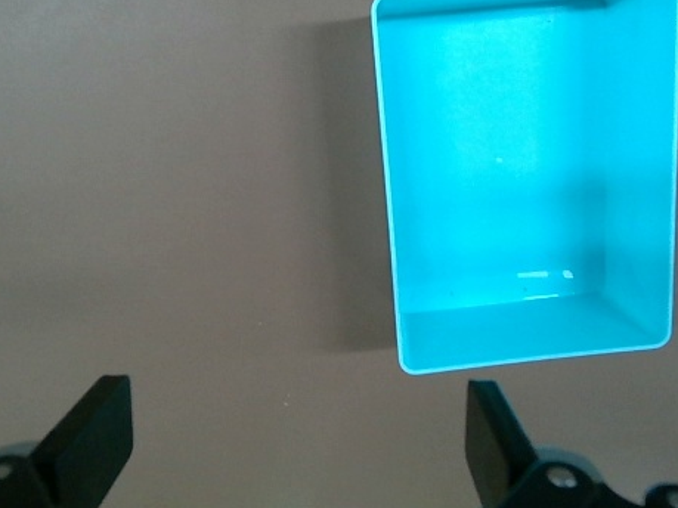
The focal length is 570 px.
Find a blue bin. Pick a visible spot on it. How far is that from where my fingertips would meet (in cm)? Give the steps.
Where the fingertips would meet: pixel (304, 390), depth ≈ 16.4 cm
Blue bin: pixel (531, 90), depth ≈ 55.1 cm
Ahead = object depth − fingertip depth = 55.1 − 16.4 = 38.7 cm
Right of the fingertips ≈ 19.3 cm
Down from the fingertips ≈ -14.8 cm
Distance = √(ahead² + right² + down²) = √(38.7² + 19.3² + (-14.8)²) = 45.7 cm
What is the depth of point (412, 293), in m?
0.589
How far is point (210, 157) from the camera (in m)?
0.554
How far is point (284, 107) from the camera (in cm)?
54.7
